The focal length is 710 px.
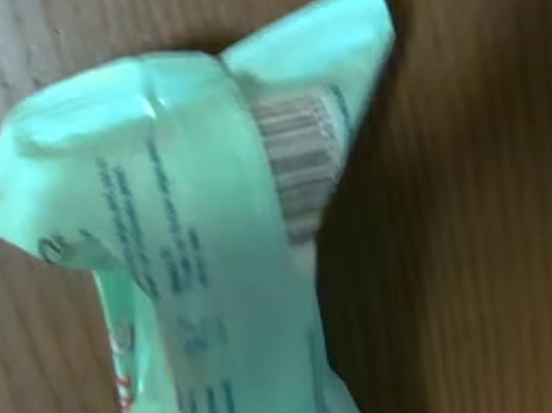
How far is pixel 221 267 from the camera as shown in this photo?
0.104 meters

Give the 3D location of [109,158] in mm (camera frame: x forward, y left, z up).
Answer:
(107, 25, 7)

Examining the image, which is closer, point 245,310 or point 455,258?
point 245,310

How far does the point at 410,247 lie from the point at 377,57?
0.052 metres

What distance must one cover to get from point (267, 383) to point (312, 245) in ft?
0.075

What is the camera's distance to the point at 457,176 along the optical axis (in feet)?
0.514

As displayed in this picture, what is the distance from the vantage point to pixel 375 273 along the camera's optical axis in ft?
0.527

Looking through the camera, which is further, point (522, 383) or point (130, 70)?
point (522, 383)

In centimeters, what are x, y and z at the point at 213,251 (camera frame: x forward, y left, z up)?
(10.4, 0.9, -0.7)

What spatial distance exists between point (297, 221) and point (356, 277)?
56mm

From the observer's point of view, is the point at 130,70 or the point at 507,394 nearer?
the point at 130,70

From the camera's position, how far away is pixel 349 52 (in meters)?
0.122

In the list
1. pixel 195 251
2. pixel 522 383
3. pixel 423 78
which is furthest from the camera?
pixel 522 383

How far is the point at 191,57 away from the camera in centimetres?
12.1

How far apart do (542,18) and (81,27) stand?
92mm

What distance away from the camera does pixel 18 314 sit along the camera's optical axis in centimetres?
15.1

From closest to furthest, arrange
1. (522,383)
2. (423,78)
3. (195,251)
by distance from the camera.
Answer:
(195,251), (423,78), (522,383)

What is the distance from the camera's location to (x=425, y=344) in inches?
6.61

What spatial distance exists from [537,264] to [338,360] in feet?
0.168

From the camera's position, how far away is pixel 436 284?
0.164 metres

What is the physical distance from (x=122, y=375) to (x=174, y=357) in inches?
2.19

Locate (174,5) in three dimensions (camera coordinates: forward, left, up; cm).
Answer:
(13.8, 2.0, 3.8)

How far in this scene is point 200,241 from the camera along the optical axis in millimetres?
104
